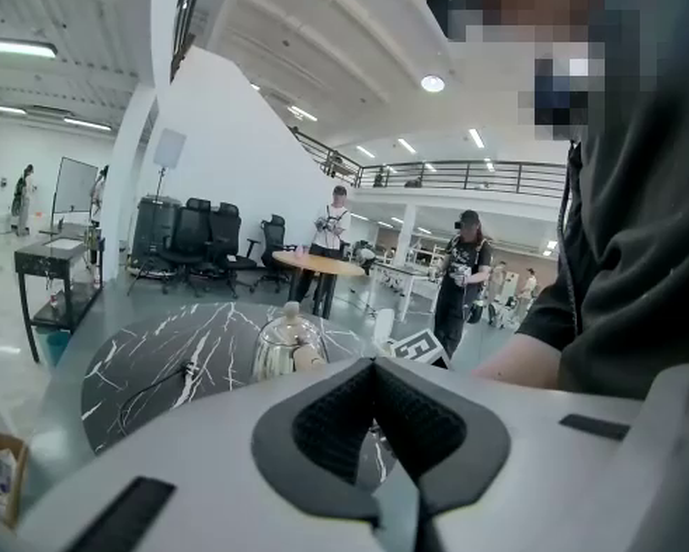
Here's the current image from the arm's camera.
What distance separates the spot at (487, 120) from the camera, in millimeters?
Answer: 3597 mm
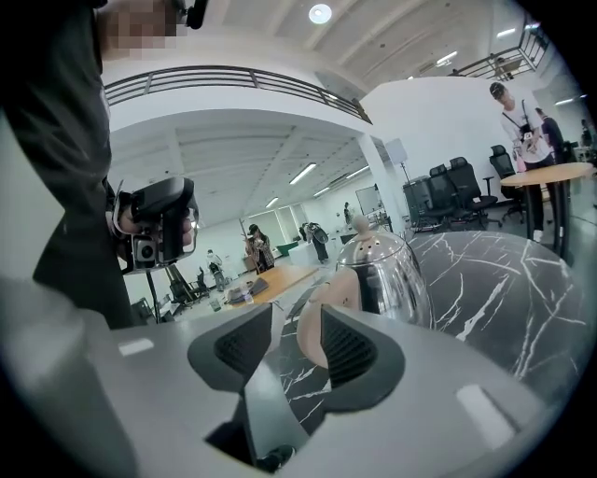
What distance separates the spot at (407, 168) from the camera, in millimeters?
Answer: 2721 mm
